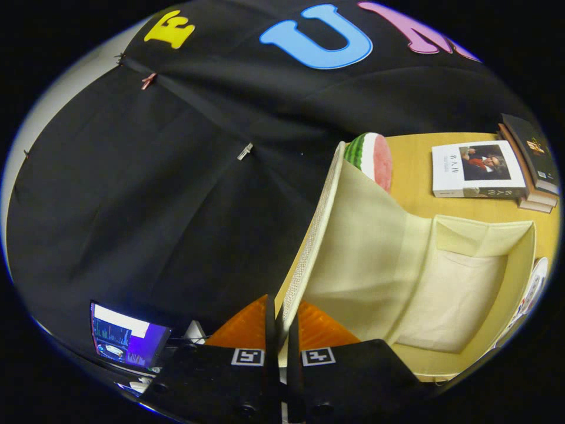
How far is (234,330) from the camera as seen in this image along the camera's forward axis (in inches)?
3.41

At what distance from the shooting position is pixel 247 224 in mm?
914

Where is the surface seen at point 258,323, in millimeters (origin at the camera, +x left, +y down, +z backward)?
(14, 76, -97)

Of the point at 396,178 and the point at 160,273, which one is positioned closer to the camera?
the point at 396,178

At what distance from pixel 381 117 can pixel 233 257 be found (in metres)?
0.95

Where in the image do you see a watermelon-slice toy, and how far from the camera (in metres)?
(372, 156), 0.436 metres

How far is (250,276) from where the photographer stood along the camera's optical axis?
92.5 cm

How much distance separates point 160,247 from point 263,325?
0.77 meters

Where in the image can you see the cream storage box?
(525, 259)

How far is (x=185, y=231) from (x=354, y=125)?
861 millimetres

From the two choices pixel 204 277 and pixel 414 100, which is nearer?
pixel 414 100

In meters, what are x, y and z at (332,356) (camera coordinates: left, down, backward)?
(-0.021, 0.070, -0.057)

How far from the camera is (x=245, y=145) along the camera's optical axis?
0.88 meters

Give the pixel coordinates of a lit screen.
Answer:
(128, 341)

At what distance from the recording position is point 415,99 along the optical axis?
1.412ft

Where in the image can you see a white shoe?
[528, 297]

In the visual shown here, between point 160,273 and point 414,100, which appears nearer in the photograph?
point 414,100

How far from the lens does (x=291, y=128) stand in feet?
2.56

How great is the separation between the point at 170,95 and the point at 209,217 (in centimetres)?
69.0

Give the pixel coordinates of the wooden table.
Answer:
[419, 176]

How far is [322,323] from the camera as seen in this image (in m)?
0.10

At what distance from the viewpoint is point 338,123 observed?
685mm

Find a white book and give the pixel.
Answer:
[475, 171]
